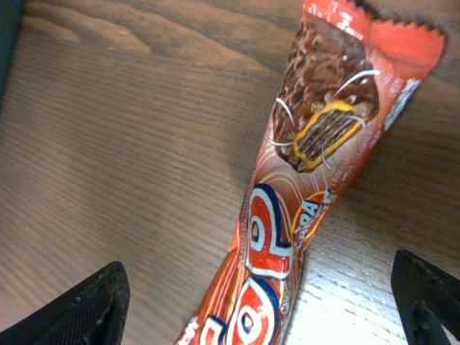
1. Where is the candy bar seen at x=318, y=144 relative to my fingertips, in my own frame? In inches, please.
right by 0.9 in, up by 1.4 in and forward by 1.2 in
